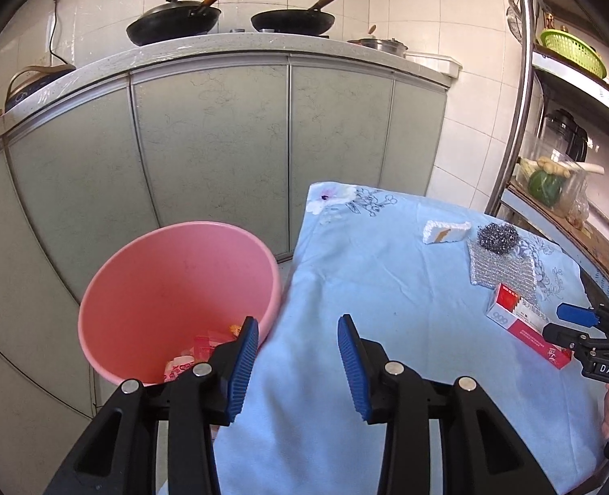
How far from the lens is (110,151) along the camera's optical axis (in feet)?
1.390

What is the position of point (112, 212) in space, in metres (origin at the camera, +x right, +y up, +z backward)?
(-0.496, 0.099, -0.504)

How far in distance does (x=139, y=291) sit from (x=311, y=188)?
0.304m

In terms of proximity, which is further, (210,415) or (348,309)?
(348,309)

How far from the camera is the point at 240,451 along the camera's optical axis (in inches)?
4.49

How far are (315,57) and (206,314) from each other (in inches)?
26.70

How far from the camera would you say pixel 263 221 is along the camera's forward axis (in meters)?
0.787

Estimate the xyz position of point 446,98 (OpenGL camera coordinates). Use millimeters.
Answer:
(648, 686, -855)

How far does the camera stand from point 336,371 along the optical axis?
0.565 feet

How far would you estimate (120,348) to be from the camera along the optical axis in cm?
21.1

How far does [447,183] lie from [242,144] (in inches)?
37.67

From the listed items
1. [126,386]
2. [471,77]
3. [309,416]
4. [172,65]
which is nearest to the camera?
[126,386]

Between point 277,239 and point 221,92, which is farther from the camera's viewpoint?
point 277,239

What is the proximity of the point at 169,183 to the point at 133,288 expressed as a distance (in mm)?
383

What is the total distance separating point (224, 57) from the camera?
17.43 inches

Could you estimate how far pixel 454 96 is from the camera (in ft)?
2.676

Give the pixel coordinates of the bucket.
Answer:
(172, 277)

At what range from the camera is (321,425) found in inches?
5.44
